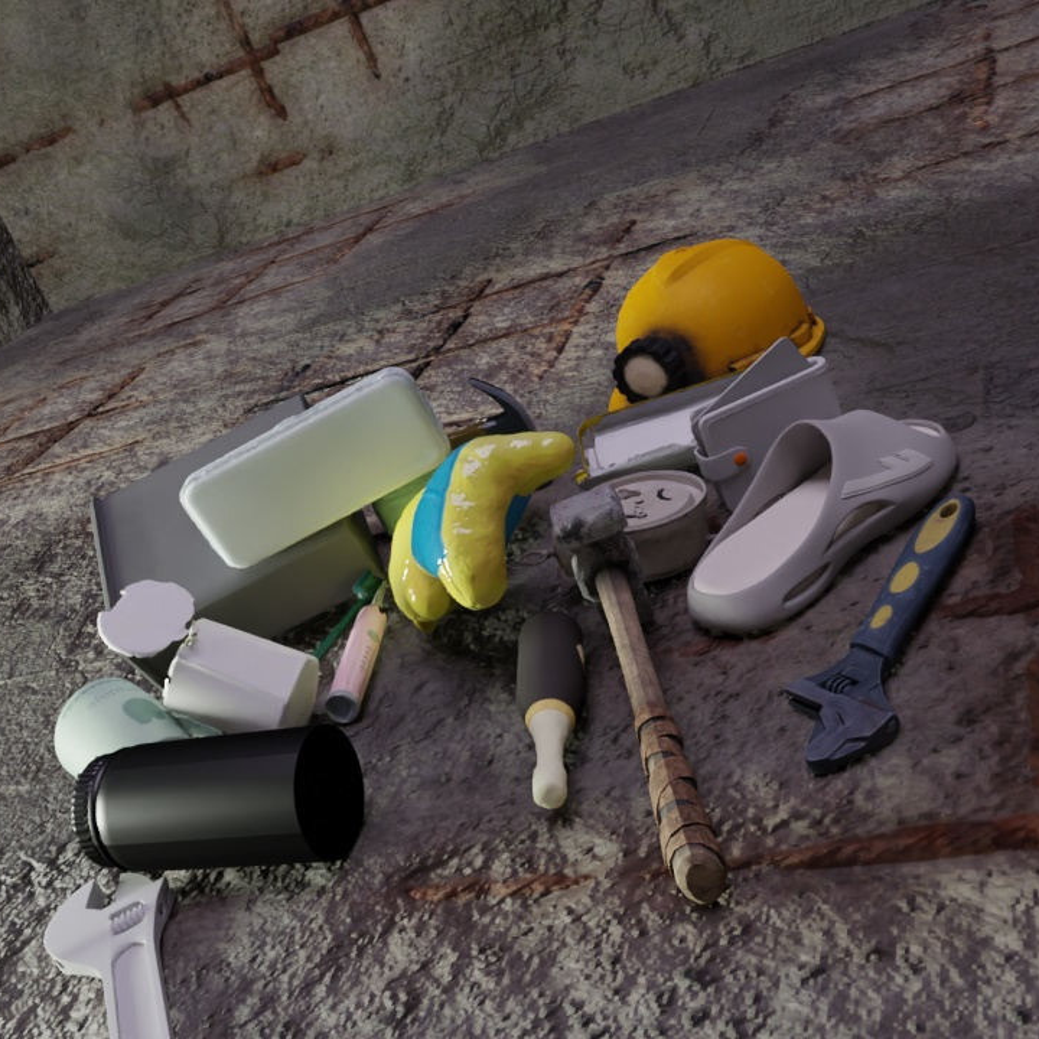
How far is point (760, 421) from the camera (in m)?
1.016
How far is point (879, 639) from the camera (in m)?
0.808
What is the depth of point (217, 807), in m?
0.834
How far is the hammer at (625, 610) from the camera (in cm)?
80.4
